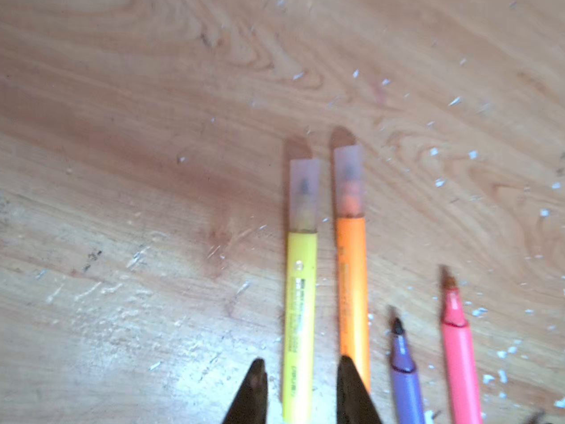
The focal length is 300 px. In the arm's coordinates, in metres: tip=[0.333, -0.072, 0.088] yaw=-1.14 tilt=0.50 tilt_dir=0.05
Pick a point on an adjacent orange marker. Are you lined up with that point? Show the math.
Adjacent orange marker: pixel (352, 292)
Where the gripper would land: (266, 302)
Error right in the picture: about 0.045 m
Error up in the picture: about 0.006 m
Picture right, in the arm's axes = (cos(yaw), sin(yaw)) = (cos(-1.14), sin(-1.14)) = (0.418, -0.909)
Picture up, in the arm's axes = (-sin(yaw), cos(yaw)) = (0.909, 0.418)
Move = error right * picture right + error up * picture up = 0.045 * (0.418, -0.909) + 0.006 * (0.909, 0.418) = (0.024, -0.038) m
Goal = tip + move = (0.333, -0.072) + (0.024, -0.038) = (0.357, -0.110) m
Distance to move = sqrt(0.024^2 + (-0.038)^2) = 0.045 m
Lined up (within 0.02 m)? 0.045 >= 0.02, so no
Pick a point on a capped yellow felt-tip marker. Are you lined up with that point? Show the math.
Capped yellow felt-tip marker: pixel (300, 298)
Where the gripper would land: (266, 302)
Error right in the picture: about 0.017 m
Error up in the picture: about 0.004 m
Picture right, in the arm's axes = (cos(yaw), sin(yaw)) = (cos(-1.14), sin(-1.14)) = (0.418, -0.909)
Picture up, in the arm's axes = (-sin(yaw), cos(yaw)) = (0.909, 0.418)
Move = error right * picture right + error up * picture up = 0.017 * (0.418, -0.909) + 0.004 * (0.909, 0.418) = (0.011, -0.014) m
Goal = tip + move = (0.333, -0.072) + (0.011, -0.014) = (0.344, -0.086) m
Distance to move = sqrt(0.011^2 + (-0.014)^2) = 0.018 m
Lined up (within 0.02 m)? 0.018 < 0.02, so yes
